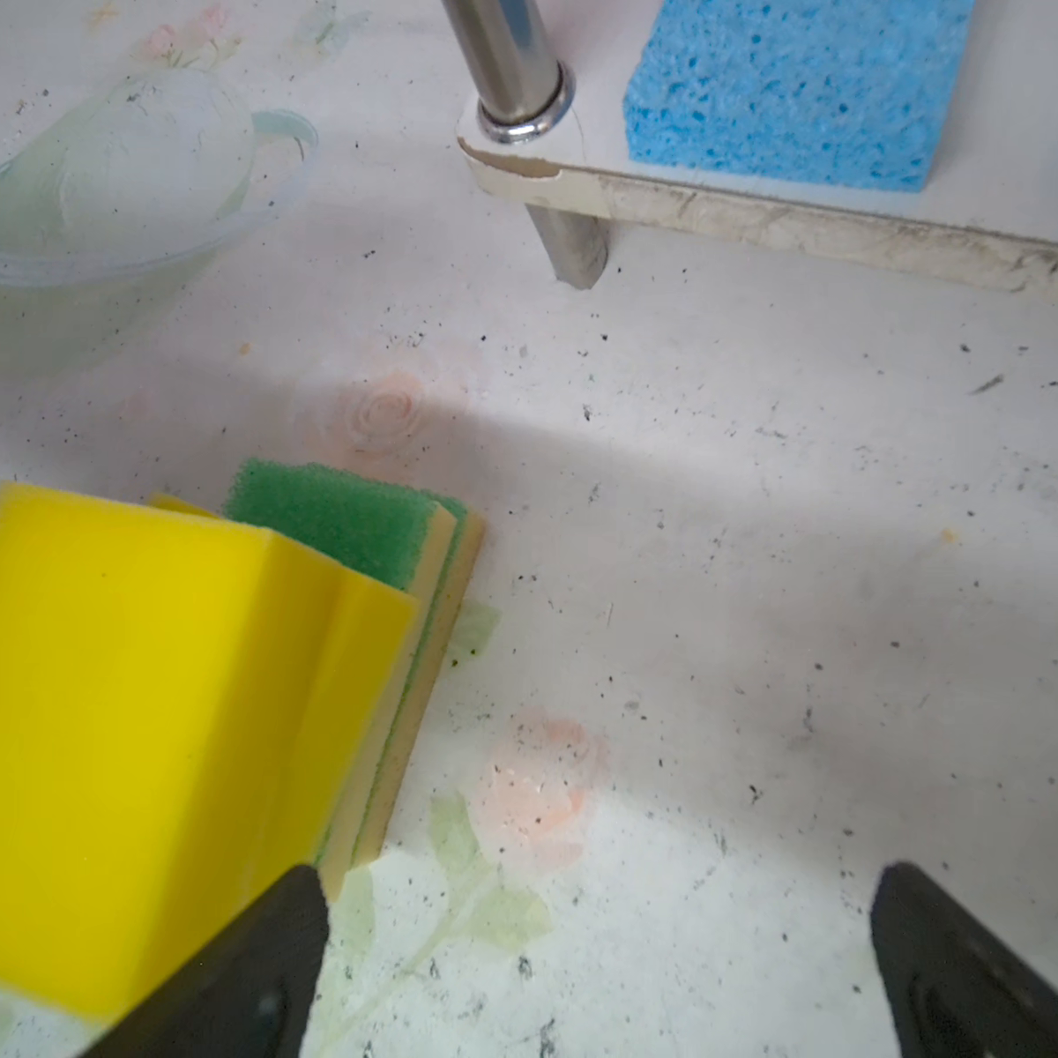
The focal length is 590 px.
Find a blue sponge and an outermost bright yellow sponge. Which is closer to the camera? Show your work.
Blue sponge: at (789, 90), depth ≈ 14.0 cm
Outermost bright yellow sponge: at (78, 821), depth ≈ 10.5 cm
Compare the depths: 10.5 < 14.0
Closer: outermost bright yellow sponge
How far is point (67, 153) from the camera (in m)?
0.35
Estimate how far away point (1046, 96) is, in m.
0.14
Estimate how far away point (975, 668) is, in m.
0.17
